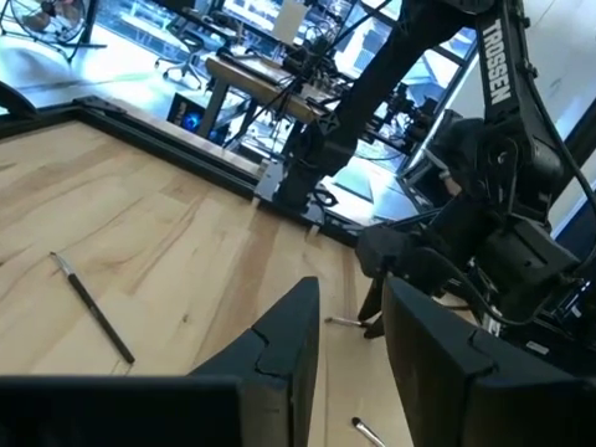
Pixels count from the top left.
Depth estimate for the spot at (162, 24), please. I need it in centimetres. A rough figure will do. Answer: 375 centimetres
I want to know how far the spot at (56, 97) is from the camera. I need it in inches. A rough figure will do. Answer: 109 inches
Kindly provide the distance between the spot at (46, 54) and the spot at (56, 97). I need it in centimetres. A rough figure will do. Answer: 100 centimetres
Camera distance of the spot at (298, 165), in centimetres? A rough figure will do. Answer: 65 centimetres
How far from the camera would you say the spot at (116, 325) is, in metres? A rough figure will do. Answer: 0.34 metres
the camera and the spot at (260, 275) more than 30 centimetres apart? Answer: yes
